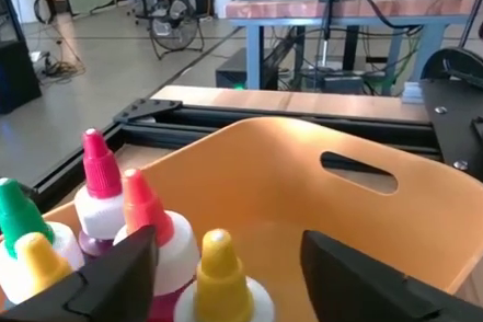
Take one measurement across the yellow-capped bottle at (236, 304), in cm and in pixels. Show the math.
Physical span: about 2.5 cm
Edges: (177, 304), (273, 304)
Span in pixels = 273 - 177 = 96 px
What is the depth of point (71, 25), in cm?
456.7
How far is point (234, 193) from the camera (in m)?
0.245
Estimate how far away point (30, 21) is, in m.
3.951
